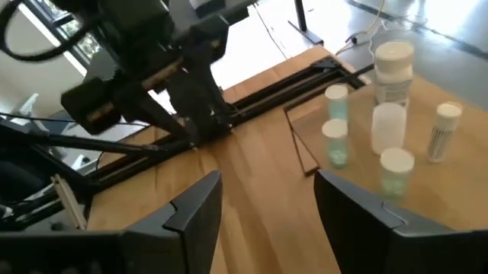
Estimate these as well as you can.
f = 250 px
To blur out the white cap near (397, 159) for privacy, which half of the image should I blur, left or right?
right
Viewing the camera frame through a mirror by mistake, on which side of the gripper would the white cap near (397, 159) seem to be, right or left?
left
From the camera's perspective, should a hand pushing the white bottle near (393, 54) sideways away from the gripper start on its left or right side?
left
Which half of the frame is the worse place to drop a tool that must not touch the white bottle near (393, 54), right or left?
right
